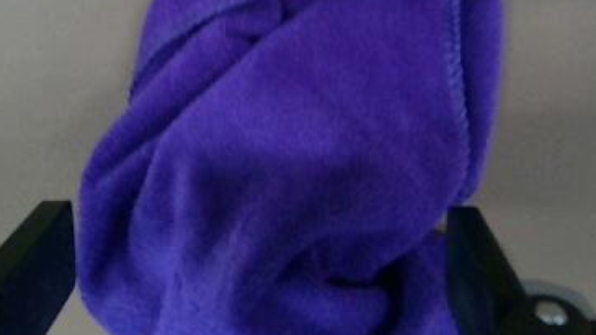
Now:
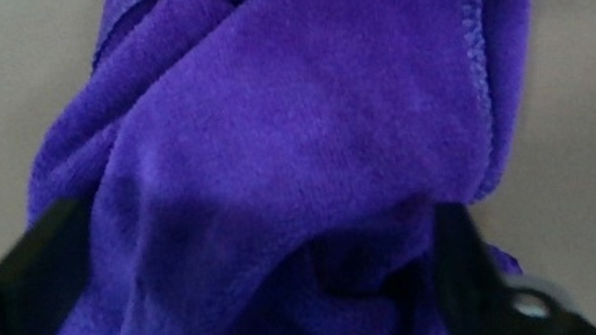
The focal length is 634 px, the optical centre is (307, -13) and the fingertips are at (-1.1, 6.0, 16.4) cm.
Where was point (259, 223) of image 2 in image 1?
[275, 226]
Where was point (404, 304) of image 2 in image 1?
[393, 293]
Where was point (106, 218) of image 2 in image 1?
[145, 221]
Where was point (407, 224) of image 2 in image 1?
[396, 227]
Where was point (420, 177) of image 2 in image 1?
[407, 188]
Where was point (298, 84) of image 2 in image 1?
[305, 110]
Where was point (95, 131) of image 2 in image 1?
[135, 148]
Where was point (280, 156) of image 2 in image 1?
[291, 171]
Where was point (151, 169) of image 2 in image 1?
[184, 181]
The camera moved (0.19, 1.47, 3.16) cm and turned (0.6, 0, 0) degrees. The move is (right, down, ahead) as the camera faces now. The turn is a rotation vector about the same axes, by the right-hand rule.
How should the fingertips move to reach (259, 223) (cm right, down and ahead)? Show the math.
Same point in image 1: (275, 226)
Lens distortion: small
With the camera's turn undone = (275, 226) rotated by (-0.6, 0, 0) degrees = (275, 234)
Shift in x = 275 - 259 = 16 px
Pixels from centre = 275 - 307 = -32 px
Depth = (focal length * move right - pixels from centre * move ahead) / shift = (634 * 0.19 - (-32) * 3.16) / 16 = (120.46 - (-101.12)) / 16 = 221.58 / 16 = 13.8 cm
Right of the camera = (x - centre x) * depth / focal length = (259 - 307) * 13.8 / 634 = -1.0 cm
Down from the camera = (y - centre y) * depth / focal length = (223 - (-13)) * 13.8 / 634 = 5.1 cm
From the fingertips = (right, down, depth) - fingertips = (-1.0, 5.1, 13.8) - (-1.1, 6.0, 16.4) = (0.1, -0.9, -2.6) cm
If I closed now, would that point be between the fingertips? maybe
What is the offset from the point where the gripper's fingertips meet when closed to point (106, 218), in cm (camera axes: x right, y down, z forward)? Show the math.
Same point in image 1: (145, 221)
Lens distortion: small
With the camera's turn undone = (145, 221) rotated by (-0.6, 0, 0) degrees = (144, 229)
Shift in x = 144 - 106 = 38 px
Pixels from centre = 144 - 307 = -163 px
Depth = (focal length * move right - pixels from centre * move ahead) / shift = (634 * 0.19 - (-163) * 3.16) / 38 = (120.46 - (-515.08)) / 38 = 635.54 / 38 = 16.7 cm
Right of the camera = (x - centre x) * depth / focal length = (106 - 307) * 16.7 / 634 = -5.3 cm
Down from the camera = (y - centre y) * depth / focal length = (218 - (-13)) * 16.7 / 634 = 6.1 cm
From the fingertips = (right, down, depth) - fingertips = (-5.3, 6.1, 16.7) - (-1.1, 6.0, 16.4) = (-4.2, 0.1, 0.3) cm
If I closed now, would that point be between the fingertips? maybe
